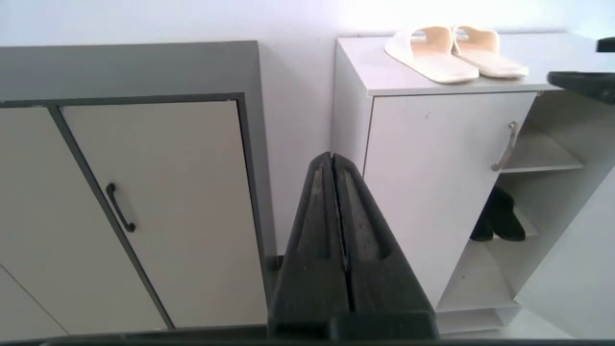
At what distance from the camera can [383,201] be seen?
532 millimetres

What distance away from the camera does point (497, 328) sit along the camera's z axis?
849 mm

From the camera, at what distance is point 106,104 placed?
0.386 m

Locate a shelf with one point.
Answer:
(538, 153)
